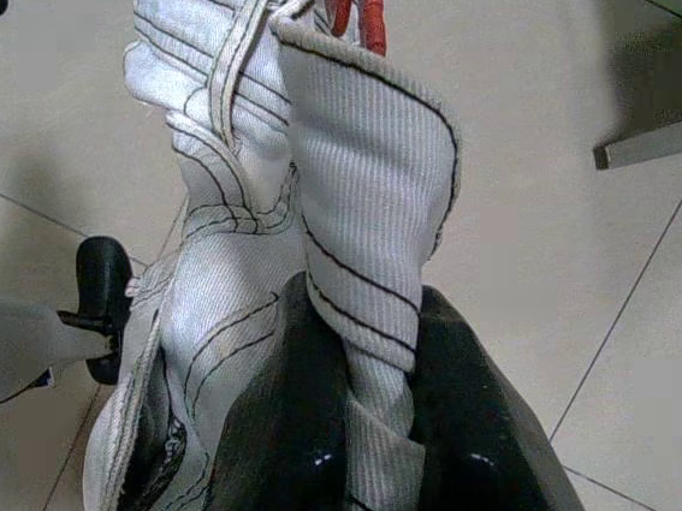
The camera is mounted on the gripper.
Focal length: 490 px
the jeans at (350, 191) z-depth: 2.4 in
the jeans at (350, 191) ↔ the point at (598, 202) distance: 27.5 in
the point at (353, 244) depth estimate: 2.4 in
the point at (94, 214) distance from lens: 24.3 in
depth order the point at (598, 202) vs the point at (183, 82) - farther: the point at (598, 202)
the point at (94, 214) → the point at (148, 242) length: 3.1 in
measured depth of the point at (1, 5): 23.2 in
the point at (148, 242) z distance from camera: 24.3 in
